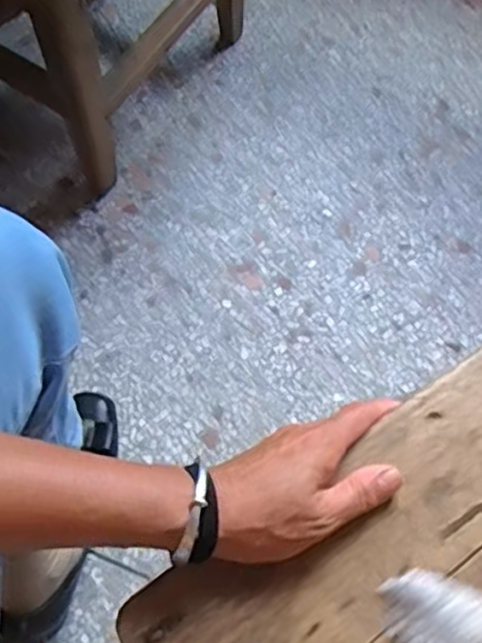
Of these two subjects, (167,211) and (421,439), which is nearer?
(421,439)

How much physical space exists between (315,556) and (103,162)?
1.765ft

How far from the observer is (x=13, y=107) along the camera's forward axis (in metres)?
0.860

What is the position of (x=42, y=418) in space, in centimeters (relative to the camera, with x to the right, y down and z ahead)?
(-12.3, 5.9, 41.6)

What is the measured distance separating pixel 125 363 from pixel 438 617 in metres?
0.474

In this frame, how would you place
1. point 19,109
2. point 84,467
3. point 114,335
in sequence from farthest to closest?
point 19,109
point 114,335
point 84,467

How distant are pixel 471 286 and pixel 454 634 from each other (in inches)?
20.98

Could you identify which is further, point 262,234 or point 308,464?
point 262,234

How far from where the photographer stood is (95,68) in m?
0.636

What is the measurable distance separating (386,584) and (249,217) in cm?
52.5

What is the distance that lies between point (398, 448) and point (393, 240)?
0.469m

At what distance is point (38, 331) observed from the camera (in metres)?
0.391

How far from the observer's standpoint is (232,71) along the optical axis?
35.23 inches

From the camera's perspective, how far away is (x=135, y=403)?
0.748 m

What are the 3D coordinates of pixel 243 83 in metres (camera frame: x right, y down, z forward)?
(0.003, -0.329, 0.890)

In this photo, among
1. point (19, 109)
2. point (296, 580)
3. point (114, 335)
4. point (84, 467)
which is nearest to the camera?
point (84, 467)

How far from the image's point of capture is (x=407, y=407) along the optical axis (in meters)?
0.415

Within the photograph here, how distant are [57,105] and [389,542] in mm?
538

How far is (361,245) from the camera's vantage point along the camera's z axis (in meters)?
0.826

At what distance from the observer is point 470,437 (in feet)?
1.346

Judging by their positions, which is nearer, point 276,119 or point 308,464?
point 308,464

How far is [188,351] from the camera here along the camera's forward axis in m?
0.770

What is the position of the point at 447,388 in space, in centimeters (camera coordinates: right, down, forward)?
(12.6, 4.0, 42.1)
